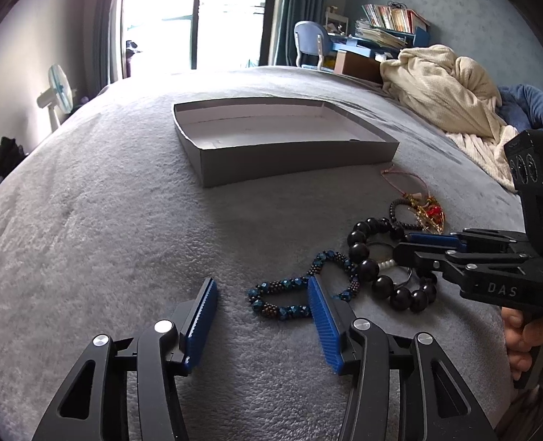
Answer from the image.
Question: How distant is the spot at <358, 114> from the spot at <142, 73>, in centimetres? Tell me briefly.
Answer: The distance from the spot at <142, 73> to the spot at <358, 114> is 286.8 centimeters.

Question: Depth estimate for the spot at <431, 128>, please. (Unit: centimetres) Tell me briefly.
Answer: From the lens, the spot at <431, 128> is about 76.0 centimeters away.

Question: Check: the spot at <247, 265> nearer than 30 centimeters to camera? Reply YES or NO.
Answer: YES

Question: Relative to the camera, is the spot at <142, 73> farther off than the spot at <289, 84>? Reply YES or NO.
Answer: YES

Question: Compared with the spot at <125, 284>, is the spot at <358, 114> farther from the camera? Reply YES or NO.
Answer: YES

